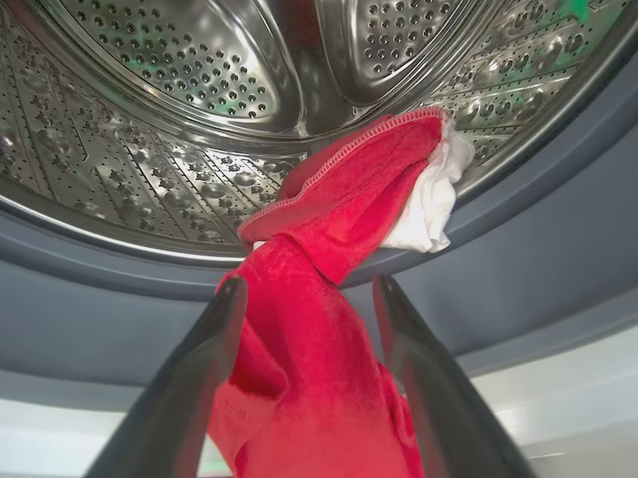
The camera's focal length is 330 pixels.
what's the real distance pixel (273,373) to the hanging clothes seen at (309,345)
Answer in centimeters. Digits only.

1.5

Going by depth from the camera, is pixel (78,457) the nearer one relative to the hanging clothes seen at (309,345)? Reply YES or NO.

NO

As seen in the photo, which lies farther from the camera: pixel (254,404) or pixel (82,253)?

pixel (82,253)

Tell me the distance from the viewpoint to pixel (273,373). Answer in centimeters. Digits only.

10.5

What's the camera depth reading for pixel (556,388), in centimeters? Digits only.

15.2

Estimate the camera's range to pixel (343,327). Answer in centimeters. Digits only.

11.6

Could you estimate how far pixel (476,293) is from the camera, in centimeters? Digits only.

12.4

